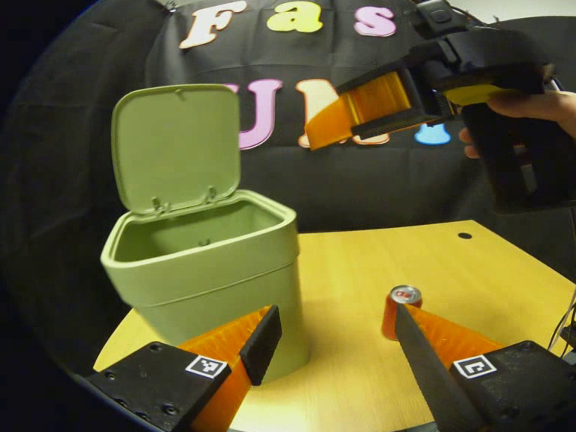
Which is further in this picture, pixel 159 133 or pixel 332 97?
pixel 332 97

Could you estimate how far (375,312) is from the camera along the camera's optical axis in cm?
42.7

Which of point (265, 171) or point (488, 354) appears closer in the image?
point (488, 354)

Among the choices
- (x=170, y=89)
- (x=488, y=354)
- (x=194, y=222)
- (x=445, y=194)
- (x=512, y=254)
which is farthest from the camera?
(x=445, y=194)

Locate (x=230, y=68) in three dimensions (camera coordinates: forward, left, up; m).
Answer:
(0.701, 0.252, 0.604)

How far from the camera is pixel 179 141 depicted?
28.2cm

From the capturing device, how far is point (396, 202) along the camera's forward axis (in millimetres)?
844

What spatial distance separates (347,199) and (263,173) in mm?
328

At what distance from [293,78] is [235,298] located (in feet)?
2.70

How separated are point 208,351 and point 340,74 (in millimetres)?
930

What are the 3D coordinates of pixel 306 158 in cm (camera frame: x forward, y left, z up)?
(80.9, -6.1, 23.1)

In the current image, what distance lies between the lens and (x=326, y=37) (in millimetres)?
656

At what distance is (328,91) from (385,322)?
2.689ft

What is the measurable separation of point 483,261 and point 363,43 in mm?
1011

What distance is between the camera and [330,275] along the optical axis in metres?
0.58

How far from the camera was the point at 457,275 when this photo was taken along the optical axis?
1.607ft

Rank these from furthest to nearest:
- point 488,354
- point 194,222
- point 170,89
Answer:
point 194,222 > point 170,89 > point 488,354

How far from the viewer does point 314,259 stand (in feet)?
2.19

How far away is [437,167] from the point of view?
2.568 ft

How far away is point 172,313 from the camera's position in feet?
0.58

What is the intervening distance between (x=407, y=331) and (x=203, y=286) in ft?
0.52

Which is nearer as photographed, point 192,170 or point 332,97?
point 192,170

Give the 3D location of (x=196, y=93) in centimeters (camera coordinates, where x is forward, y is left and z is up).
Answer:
(26.6, 13.7, 18.3)
